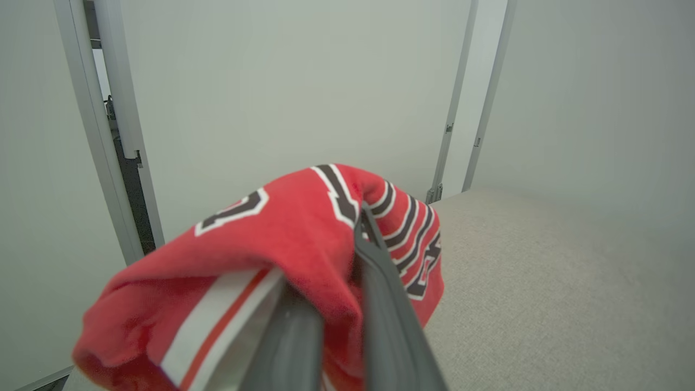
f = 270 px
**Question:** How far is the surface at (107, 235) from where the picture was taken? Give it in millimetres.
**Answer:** Somewhere near 465 millimeters.

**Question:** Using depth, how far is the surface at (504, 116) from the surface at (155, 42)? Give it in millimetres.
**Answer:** Around 945 millimeters, point to point.

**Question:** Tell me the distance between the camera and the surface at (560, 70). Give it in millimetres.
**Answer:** 716 millimeters from the camera.

